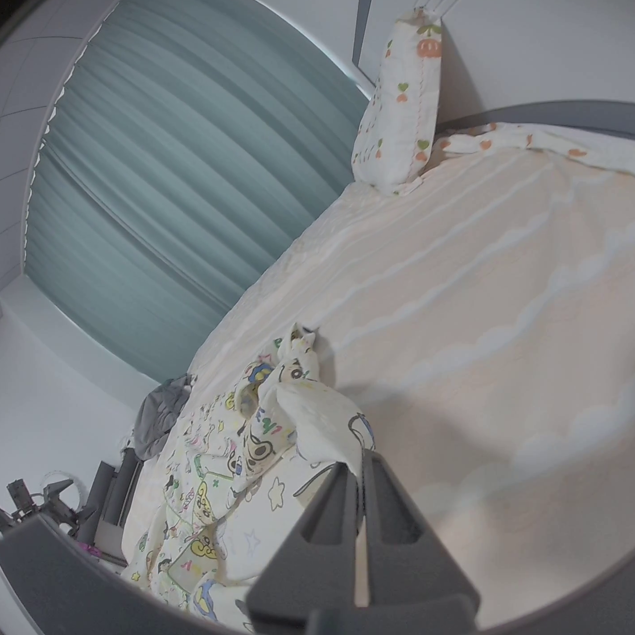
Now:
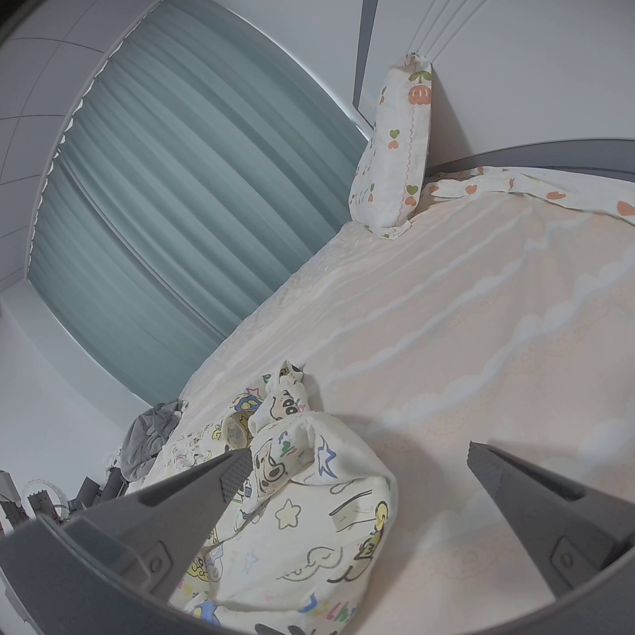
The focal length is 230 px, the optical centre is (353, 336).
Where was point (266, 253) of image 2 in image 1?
[267, 220]
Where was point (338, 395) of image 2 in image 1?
[360, 352]
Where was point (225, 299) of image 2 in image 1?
[227, 271]
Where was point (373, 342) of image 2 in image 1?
[392, 297]
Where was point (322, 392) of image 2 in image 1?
[338, 354]
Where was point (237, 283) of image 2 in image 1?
[238, 253]
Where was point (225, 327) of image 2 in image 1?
[229, 298]
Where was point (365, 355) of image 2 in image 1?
[386, 310]
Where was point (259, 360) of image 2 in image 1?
[269, 326]
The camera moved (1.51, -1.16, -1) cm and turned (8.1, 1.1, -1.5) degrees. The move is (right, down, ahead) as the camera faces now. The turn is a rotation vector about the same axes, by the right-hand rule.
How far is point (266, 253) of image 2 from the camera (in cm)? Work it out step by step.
In image 1: (267, 220)
Lens distortion: too large to triangulate
Estimated depth ≈ 142.1 cm
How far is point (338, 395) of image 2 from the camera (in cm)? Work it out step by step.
In image 1: (360, 352)
Lens distortion: small
Corrected for the turn = (360, 352) rotated by (-8.1, -1.1, 1.5) degrees = (355, 385)
Shift in x = 355 - 338 = 17 px
Pixels from centre = 355 - 353 = 2 px
Depth = (focal length × move right - pixels from centre × move ahead) / shift = (230 × 1.51 - 2 × (-1)) / 17 = (347.3 - (-2)) / 17 = 349.3 / 17 = 20.5 cm
